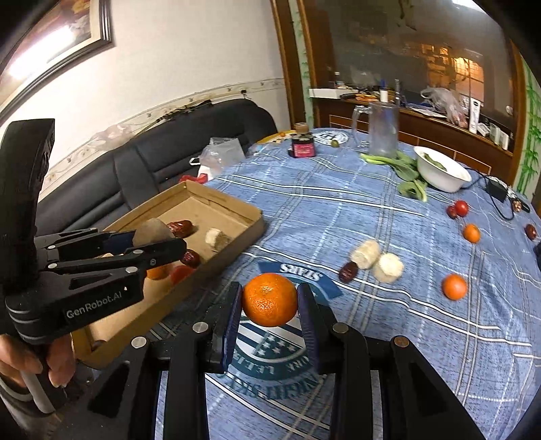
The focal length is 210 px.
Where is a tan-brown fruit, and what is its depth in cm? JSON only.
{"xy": [150, 230], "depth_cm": 14.6}
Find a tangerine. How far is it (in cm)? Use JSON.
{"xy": [269, 300], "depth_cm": 11.0}
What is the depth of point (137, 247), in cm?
12.2
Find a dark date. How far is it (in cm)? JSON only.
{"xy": [348, 271], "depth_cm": 21.2}
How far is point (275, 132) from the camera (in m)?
1.34
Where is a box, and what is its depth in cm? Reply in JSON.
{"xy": [243, 234], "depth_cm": 25.7}
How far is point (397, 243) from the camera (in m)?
0.24
